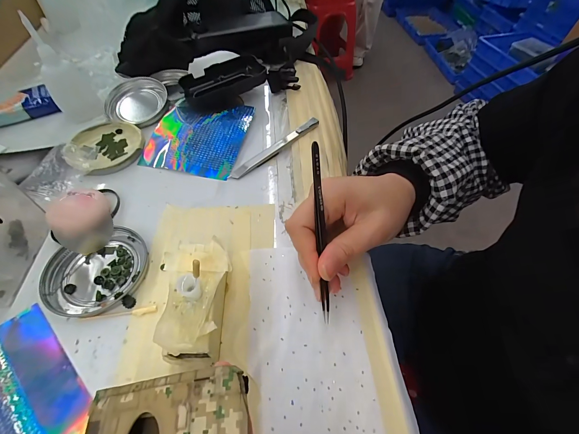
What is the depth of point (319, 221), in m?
0.20
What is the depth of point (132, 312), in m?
0.21
